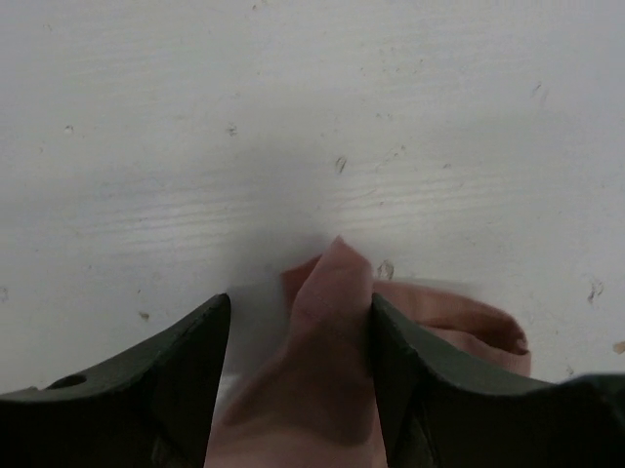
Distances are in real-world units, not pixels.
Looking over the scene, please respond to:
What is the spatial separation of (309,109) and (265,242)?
5.5 cm

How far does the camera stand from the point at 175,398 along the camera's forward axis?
9.0 centimetres

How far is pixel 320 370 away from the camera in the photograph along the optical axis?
0.436 feet

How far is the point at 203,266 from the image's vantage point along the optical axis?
151mm

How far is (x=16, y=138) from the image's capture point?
14.4 centimetres

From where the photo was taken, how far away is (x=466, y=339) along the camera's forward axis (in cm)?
14.0

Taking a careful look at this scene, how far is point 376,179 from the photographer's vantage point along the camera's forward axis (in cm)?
15.1

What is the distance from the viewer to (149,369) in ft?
0.264

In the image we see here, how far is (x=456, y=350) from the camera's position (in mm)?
91

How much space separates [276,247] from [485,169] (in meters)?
0.090

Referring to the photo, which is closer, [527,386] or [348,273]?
[527,386]

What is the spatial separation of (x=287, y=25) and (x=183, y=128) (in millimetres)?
56

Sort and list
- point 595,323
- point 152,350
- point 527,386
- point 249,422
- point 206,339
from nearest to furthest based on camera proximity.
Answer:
point 527,386 → point 152,350 → point 206,339 → point 249,422 → point 595,323

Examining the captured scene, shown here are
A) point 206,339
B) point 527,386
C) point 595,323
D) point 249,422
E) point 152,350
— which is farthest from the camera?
point 595,323

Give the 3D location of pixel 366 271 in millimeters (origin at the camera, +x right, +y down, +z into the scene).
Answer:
(18, 13, 140)

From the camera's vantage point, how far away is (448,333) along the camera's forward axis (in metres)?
0.141

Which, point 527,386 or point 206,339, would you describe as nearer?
point 527,386

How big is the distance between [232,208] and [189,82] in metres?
0.051

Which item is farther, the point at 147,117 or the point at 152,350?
the point at 147,117

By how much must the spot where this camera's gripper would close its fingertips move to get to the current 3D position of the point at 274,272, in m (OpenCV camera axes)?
(-0.009, -0.010, 0.004)

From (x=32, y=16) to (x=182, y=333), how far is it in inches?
5.31

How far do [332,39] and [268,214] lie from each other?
72 mm

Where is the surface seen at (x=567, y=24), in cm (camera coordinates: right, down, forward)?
(10.0, -8.5, 15.0)

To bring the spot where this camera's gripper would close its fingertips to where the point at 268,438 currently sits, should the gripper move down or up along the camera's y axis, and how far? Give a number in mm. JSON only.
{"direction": "down", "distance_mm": 49}

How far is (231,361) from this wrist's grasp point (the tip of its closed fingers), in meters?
0.038

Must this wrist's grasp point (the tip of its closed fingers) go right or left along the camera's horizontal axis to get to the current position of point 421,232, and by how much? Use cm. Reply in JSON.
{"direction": "right", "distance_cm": 4.9}

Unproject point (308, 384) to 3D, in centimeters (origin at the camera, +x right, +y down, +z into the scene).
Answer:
(-0.4, 5.2, 13.4)
